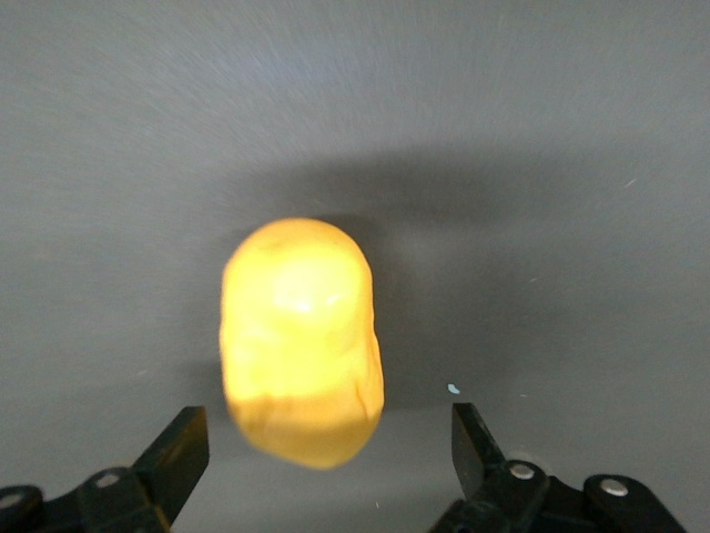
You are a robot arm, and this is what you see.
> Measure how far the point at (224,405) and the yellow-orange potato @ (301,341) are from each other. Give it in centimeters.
I'd say 8 centimeters.
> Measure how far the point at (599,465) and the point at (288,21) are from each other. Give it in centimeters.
I'd say 24 centimeters.
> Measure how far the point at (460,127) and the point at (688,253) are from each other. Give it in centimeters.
I'd say 11 centimeters.
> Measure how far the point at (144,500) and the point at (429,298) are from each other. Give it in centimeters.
I'd say 12 centimeters.
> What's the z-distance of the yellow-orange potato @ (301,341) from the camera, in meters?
Its depth is about 0.13 meters.
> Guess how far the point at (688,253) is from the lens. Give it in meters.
Its depth is about 0.18 meters.
